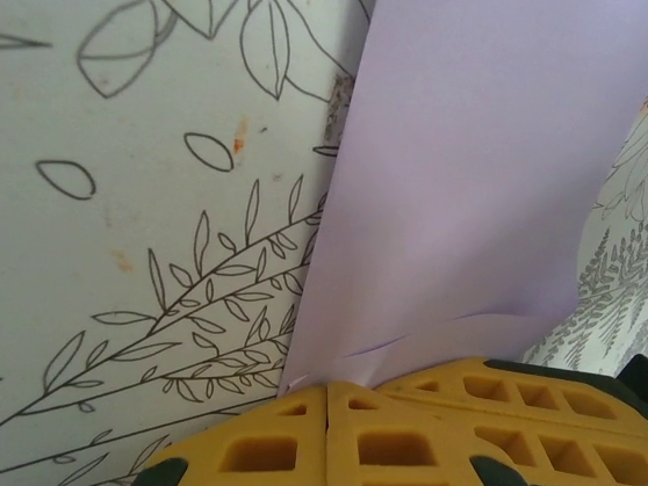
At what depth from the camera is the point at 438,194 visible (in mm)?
84

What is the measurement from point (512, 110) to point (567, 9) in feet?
0.063

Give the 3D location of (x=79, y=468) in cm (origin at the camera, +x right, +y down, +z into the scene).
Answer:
(-3.6, 3.3, 6.6)

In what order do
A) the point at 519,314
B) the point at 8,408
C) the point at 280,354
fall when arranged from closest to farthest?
the point at 8,408
the point at 280,354
the point at 519,314

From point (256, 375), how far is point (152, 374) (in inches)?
0.76

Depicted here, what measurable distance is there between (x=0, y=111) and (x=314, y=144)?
0.036 meters

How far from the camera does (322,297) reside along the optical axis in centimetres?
7.9

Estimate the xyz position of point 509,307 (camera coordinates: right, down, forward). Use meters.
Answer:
(0.052, 0.018, 0.128)

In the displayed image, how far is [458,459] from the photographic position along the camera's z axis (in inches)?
2.48

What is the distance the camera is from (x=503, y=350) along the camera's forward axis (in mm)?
135

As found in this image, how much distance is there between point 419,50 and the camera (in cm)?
6.6

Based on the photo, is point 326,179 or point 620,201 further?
point 620,201

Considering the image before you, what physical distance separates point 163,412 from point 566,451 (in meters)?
0.079

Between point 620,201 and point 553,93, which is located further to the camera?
point 620,201

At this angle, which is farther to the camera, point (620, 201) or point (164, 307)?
point (620, 201)

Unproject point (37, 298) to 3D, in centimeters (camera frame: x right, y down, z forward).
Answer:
(-3.2, 0.6, 5.1)

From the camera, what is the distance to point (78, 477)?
0.067 metres

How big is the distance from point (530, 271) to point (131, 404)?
104 mm

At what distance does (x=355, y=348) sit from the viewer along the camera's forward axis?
9.3cm

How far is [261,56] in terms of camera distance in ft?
0.173

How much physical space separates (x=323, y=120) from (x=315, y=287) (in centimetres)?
2.8

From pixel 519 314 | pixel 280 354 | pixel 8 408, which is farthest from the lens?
pixel 519 314

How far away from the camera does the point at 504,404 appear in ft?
0.336
